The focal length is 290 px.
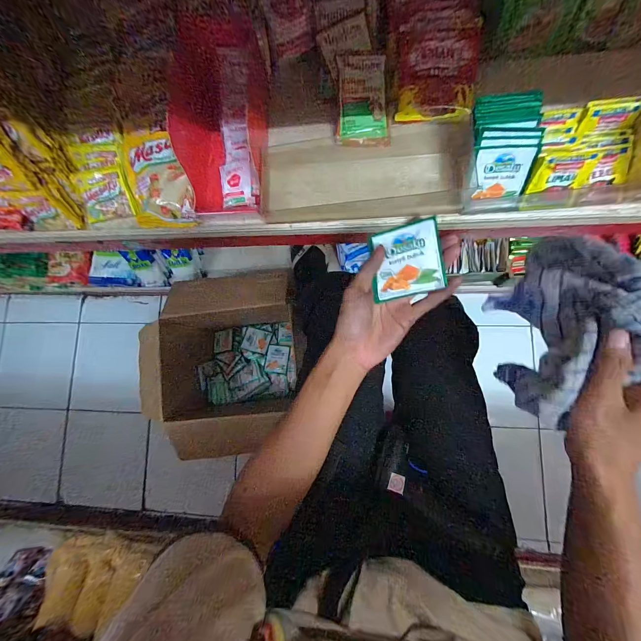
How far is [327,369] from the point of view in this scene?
0.32 m

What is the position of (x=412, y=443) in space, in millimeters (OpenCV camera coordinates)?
(125, 166, 389)

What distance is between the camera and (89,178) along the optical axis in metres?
0.48

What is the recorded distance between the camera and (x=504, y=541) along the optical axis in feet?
1.16

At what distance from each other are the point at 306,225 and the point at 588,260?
35.1 cm

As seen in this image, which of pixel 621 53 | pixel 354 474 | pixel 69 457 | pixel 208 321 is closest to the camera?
pixel 354 474

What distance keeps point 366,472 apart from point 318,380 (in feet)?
0.48

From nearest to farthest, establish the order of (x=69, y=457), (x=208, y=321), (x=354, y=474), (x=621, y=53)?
(x=354, y=474)
(x=621, y=53)
(x=208, y=321)
(x=69, y=457)

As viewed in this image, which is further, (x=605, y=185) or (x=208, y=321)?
(x=208, y=321)

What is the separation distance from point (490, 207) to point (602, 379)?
28.7 centimetres

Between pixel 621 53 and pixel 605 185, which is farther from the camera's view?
pixel 621 53

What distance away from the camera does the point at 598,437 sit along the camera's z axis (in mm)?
247

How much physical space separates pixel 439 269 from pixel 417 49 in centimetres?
39.3

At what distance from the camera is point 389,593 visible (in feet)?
1.01

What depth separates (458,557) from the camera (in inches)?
13.25

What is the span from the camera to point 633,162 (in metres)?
0.39

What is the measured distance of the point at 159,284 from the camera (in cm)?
91.2

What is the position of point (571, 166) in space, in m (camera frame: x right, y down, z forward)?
(0.325, -0.200, 0.373)

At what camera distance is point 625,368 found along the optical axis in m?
0.24

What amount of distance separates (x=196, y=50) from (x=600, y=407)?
69.8cm

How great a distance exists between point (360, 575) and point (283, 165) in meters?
0.56

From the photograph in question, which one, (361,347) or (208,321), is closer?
(361,347)

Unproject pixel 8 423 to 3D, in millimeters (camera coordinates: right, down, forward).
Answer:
(-1119, 369, 1032)
